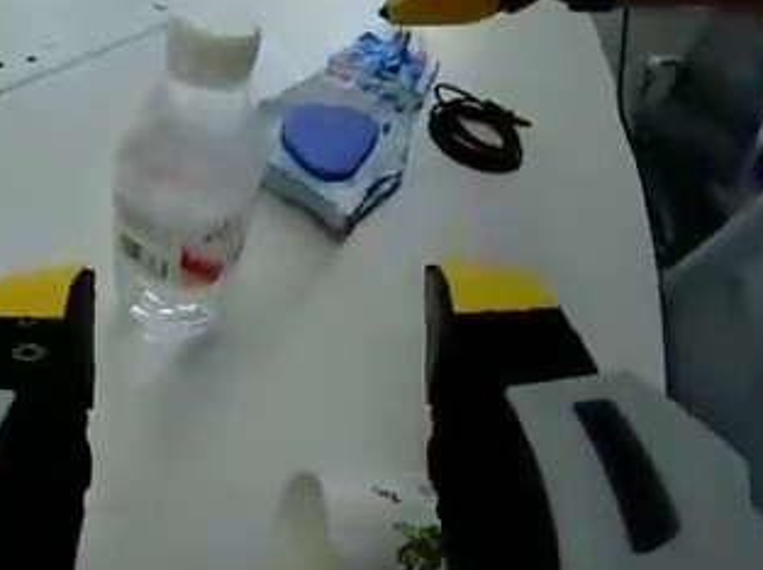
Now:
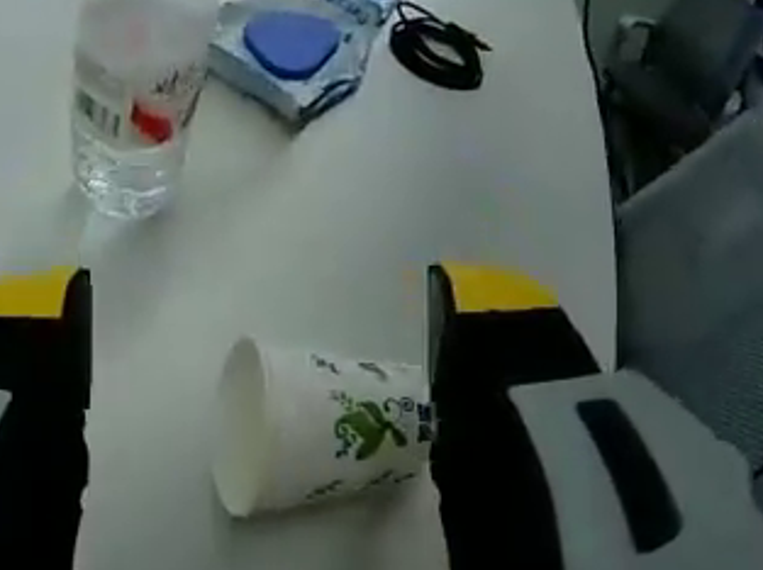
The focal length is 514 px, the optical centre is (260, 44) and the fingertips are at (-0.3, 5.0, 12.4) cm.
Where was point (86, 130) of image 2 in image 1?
[133, 270]
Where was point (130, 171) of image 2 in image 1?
[179, 307]
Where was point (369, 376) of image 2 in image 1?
[426, 500]
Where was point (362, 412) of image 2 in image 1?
[424, 538]
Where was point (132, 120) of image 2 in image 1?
[182, 266]
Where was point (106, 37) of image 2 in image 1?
[148, 185]
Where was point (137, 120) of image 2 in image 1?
[187, 265]
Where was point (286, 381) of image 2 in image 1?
[349, 513]
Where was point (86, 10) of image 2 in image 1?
[124, 153]
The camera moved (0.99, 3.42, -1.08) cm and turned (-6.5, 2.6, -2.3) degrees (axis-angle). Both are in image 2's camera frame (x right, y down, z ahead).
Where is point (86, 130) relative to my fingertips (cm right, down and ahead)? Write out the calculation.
Same point in image 1: (133, 270)
Lens distortion: too large to triangulate
Depth by eye ≈ 22.5 cm
Right of the camera ≈ -8.0 cm
Down from the camera ≈ 3.9 cm
Offset = (right, down, depth) - fingertips = (-8.0, 3.9, 22.5) - (-0.3, 5.0, 12.4) = (-7.7, -1.1, 10.1) cm
Would the fingertips close on that exact spot? no
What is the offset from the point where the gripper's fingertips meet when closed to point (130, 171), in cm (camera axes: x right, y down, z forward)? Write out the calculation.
Same point in image 1: (179, 307)
Lens distortion: too large to triangulate
Depth by eye ≈ 23.2 cm
Right of the camera ≈ -6.2 cm
Down from the camera ≈ 6.0 cm
Offset = (right, down, depth) - fingertips = (-6.2, 6.0, 23.2) - (-0.3, 5.0, 12.4) = (-5.9, 1.0, 10.8) cm
Would the fingertips close on that exact spot? no
